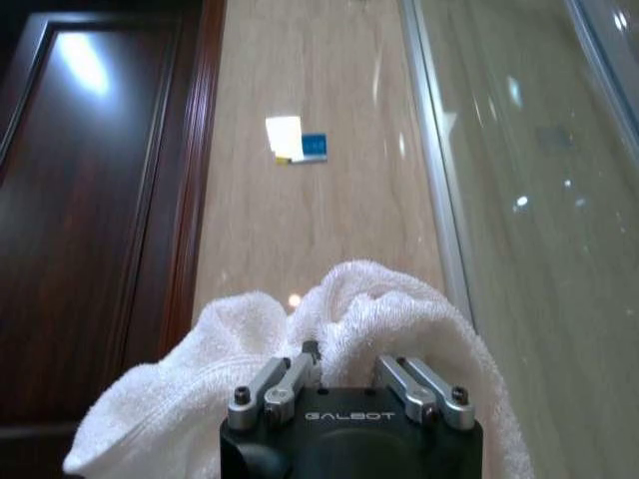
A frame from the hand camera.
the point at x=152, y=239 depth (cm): 72.7
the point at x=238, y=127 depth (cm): 71.4
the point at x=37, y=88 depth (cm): 84.2
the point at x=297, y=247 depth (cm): 61.1
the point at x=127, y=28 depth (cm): 91.6
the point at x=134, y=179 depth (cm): 77.5
